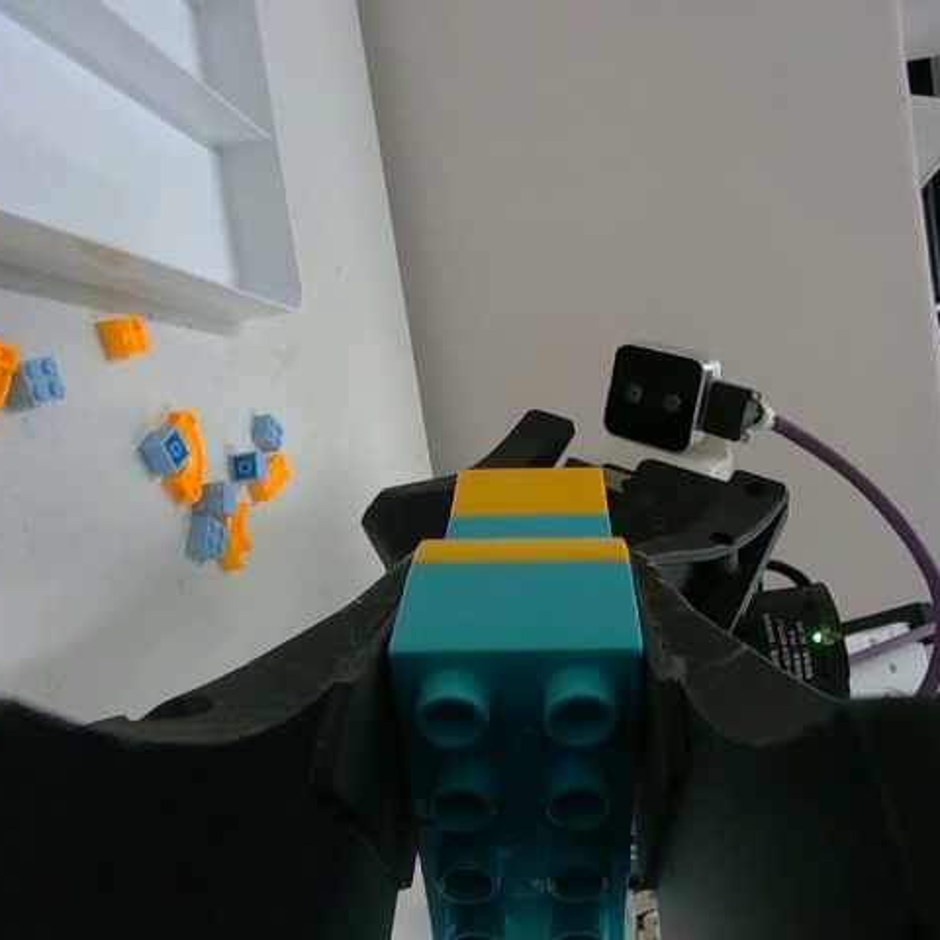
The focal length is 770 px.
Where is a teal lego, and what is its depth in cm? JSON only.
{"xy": [514, 655], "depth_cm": 9.8}
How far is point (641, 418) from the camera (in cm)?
33.3
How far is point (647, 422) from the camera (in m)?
0.332
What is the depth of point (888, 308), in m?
0.790
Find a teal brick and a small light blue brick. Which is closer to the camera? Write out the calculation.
Teal brick: at (570, 523), depth ≈ 14.5 cm
Small light blue brick: at (165, 451), depth ≈ 33.2 cm
Comparison: 14.5 < 33.2
Closer: teal brick
